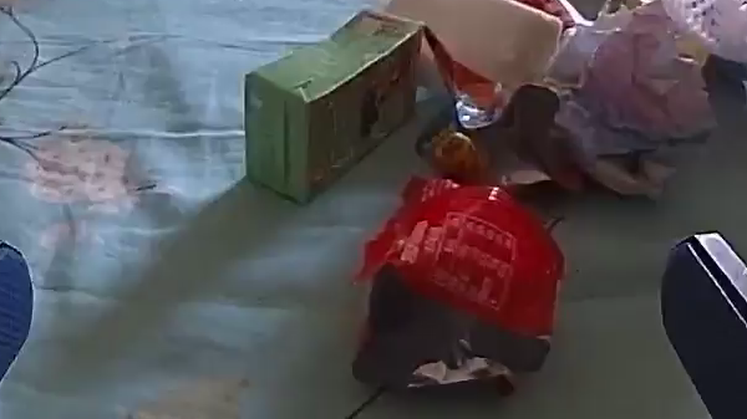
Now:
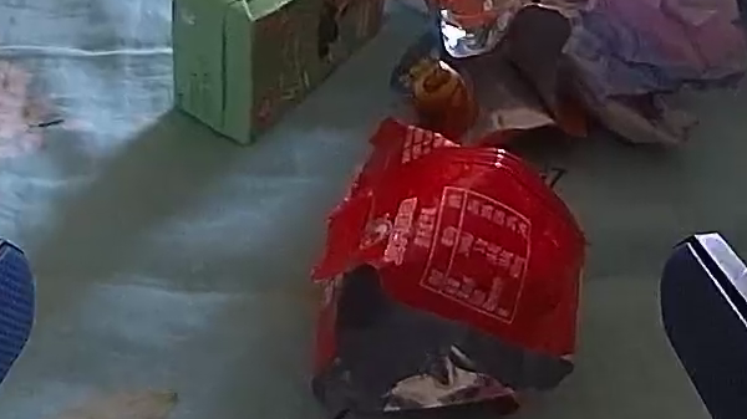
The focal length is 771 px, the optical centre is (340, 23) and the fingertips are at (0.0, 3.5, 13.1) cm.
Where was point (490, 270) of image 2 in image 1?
[482, 271]
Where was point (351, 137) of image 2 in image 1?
[387, 195]
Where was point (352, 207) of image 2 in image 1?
[383, 236]
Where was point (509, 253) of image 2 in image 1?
[497, 259]
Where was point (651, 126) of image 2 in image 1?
[635, 179]
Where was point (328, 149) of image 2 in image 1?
[369, 206]
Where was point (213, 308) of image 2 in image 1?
[278, 320]
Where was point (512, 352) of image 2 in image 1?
[503, 336]
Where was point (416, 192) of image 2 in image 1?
[427, 217]
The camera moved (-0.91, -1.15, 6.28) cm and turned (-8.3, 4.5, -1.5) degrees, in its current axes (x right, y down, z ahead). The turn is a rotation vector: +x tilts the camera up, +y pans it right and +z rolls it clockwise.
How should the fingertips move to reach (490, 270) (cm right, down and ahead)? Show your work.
Same point in image 1: (482, 271)
Lens distortion: small
Corrected for the turn = (482, 271) rotated by (8.3, -4.5, 1.5) degrees = (411, 153)
Shift in y = 153 - 270 = -117 px
Pixels from centre = 153 - 23 = 130 px
Depth = (focal length * move down - pixels from centre * move ahead) / shift = (771 * (-1.15) - 130 * 6.28) / (-117) = (-886.65 - 816.4) / (-117) = -1703.05 / (-117) = 14.6 cm
Right of the camera: about 3.0 cm
Down from the camera: about 4.9 cm
From the fingertips = (right, down, depth) - fingertips = (3.0, 4.9, 14.6) - (0.0, 3.5, 13.1) = (3.0, 1.4, 1.5) cm
Between the fingers? maybe
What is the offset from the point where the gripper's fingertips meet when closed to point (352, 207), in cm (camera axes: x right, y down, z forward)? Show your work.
Same point in image 1: (383, 236)
Lens distortion: small
Corrected for the turn = (383, 236) rotated by (8.3, -4.5, 1.5) degrees = (318, 120)
Shift in y = 120 - 207 = -87 px
Pixels from centre = 120 - 23 = 97 px
Depth = (focal length * move down - pixels from centre * move ahead) / shift = (771 * (-1.15) - 97 * 6.28) / (-87) = (-886.65 - 609.16) / (-87) = -1495.81 / (-87) = 17.2 cm
Right of the camera = (x - centre x) * depth / focal length = (352 - 340) * 17.2 / 771 = 0.3 cm
Down from the camera = (y - centre y) * depth / focal length = (207 - 23) * 17.2 / 771 = 4.1 cm
From the fingertips = (right, down, depth) - fingertips = (0.3, 4.1, 17.2) - (0.0, 3.5, 13.1) = (0.3, 0.6, 4.1) cm
Between the fingers? no
